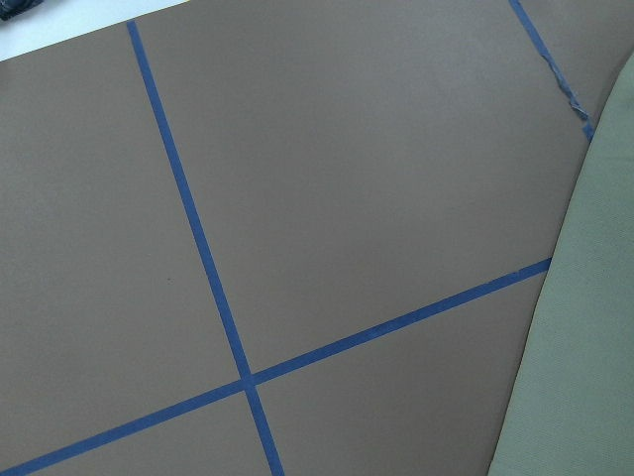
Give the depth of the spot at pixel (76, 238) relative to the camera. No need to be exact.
43 cm
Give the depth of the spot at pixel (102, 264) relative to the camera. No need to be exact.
43 cm
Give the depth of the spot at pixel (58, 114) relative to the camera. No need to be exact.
47 cm
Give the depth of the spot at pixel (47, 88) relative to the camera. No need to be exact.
47 cm
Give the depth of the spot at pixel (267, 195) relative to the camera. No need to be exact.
45 cm
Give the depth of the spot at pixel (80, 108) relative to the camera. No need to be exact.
47 cm
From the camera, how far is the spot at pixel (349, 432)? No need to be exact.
40 cm
